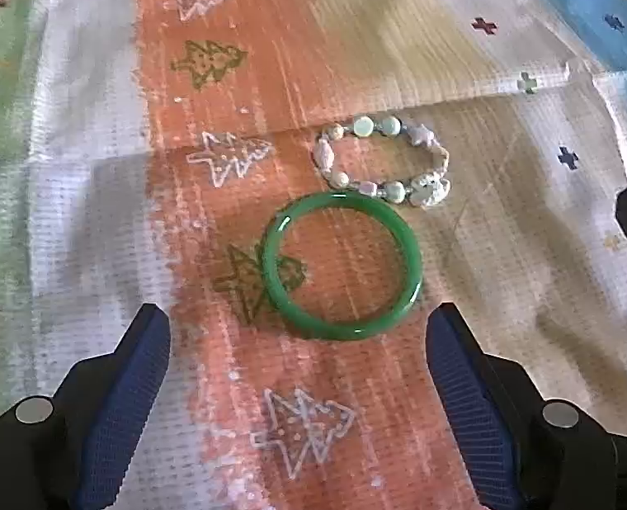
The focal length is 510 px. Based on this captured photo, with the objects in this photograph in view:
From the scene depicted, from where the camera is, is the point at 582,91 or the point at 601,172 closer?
the point at 601,172

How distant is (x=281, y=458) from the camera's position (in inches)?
7.57

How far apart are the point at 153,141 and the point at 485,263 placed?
0.583 ft

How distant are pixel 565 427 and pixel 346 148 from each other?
7.89 inches

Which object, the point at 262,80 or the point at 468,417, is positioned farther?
the point at 262,80

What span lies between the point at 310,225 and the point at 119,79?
0.139 meters

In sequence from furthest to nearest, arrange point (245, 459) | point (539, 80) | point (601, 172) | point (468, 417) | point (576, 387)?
point (539, 80), point (601, 172), point (576, 387), point (245, 459), point (468, 417)

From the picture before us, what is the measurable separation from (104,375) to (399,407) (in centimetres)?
14.4

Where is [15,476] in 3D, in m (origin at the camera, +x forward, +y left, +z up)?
(0.062, 0.044, -0.035)

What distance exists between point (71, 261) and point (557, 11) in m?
0.376

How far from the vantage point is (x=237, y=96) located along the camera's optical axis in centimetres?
26.4

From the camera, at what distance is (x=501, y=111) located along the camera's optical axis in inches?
10.91

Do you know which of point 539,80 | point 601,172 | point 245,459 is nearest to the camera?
point 245,459

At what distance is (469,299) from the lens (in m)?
0.231

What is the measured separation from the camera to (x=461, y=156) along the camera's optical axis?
26.2cm

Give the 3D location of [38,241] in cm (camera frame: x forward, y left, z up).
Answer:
(21.3, 12.9, 0.3)

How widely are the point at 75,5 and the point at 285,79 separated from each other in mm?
159

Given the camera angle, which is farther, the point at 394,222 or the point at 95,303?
the point at 394,222

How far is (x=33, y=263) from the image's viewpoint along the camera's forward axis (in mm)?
209

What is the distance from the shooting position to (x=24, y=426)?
72mm

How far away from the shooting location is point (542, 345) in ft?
0.737

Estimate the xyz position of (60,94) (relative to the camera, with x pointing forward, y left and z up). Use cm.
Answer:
(25.0, 14.3, 8.7)

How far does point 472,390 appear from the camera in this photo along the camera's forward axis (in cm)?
9.2
